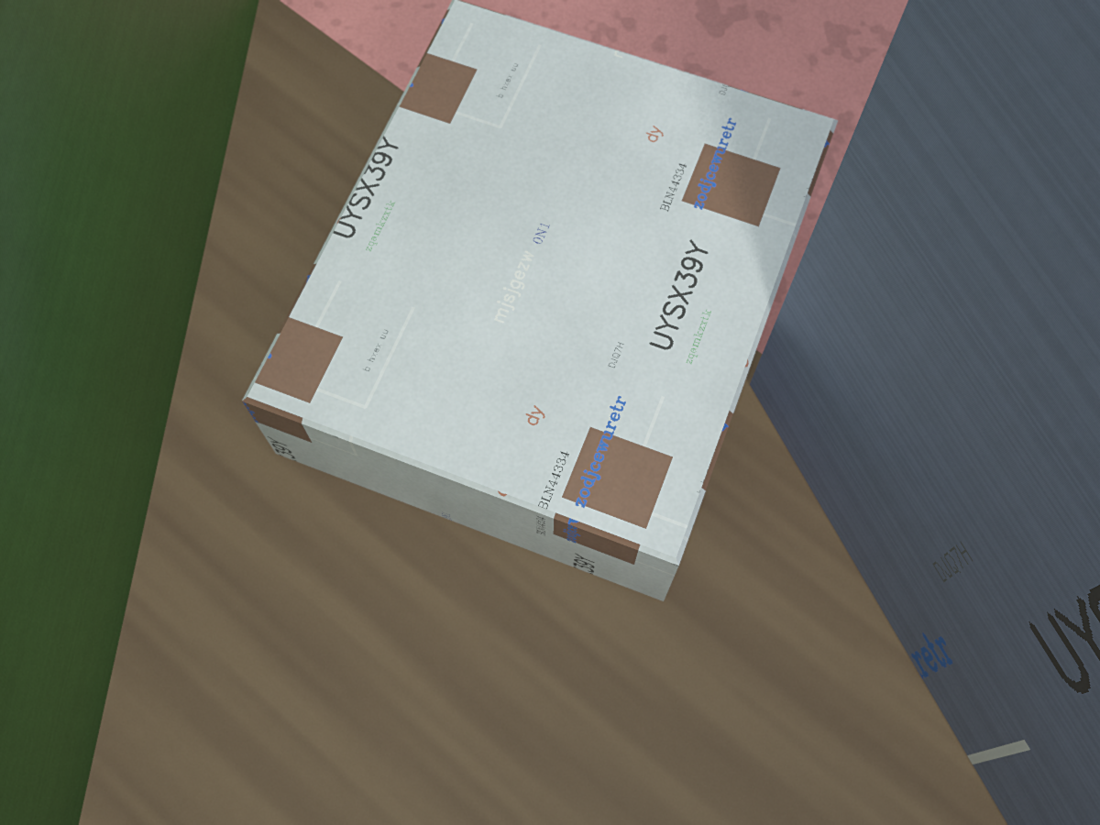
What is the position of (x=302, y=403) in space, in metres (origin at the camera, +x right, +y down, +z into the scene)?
(-0.040, -0.001, 0.191)

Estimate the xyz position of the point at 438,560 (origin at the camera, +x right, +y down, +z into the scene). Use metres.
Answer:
(-0.020, 0.026, 0.209)

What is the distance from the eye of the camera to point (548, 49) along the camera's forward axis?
0.216 m

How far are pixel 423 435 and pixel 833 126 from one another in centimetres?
9.3

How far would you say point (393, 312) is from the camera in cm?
19.7

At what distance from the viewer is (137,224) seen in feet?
0.649

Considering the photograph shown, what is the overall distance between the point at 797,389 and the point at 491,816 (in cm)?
8.8

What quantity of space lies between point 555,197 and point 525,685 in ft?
0.278

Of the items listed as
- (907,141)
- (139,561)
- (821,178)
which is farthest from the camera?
(821,178)

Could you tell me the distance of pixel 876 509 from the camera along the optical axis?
189 mm

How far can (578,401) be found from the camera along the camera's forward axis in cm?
19.1

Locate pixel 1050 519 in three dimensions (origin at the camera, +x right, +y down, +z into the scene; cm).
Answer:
(6.0, 1.3, 14.0)

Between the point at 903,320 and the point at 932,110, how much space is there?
0.111ft

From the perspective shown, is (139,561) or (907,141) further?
(139,561)

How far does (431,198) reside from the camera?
0.205 m

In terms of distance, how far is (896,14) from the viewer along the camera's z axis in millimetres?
254

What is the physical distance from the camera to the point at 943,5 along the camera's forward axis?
0.118 m

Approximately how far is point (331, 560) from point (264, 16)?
0.401 feet

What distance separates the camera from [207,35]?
0.224 m

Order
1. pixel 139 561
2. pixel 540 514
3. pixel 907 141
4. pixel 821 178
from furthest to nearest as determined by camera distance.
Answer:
pixel 821 178 → pixel 139 561 → pixel 540 514 → pixel 907 141

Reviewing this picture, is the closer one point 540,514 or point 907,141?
point 907,141

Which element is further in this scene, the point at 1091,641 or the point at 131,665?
the point at 131,665

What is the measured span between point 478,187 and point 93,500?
83mm
